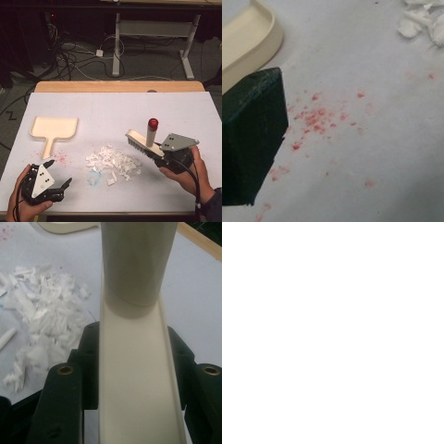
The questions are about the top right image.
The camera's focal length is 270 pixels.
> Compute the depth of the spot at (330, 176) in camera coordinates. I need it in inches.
5.9 inches
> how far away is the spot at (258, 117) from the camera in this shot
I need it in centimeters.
8.9 centimeters
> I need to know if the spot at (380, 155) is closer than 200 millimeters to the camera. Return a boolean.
true
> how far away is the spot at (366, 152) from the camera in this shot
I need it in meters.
0.149 meters
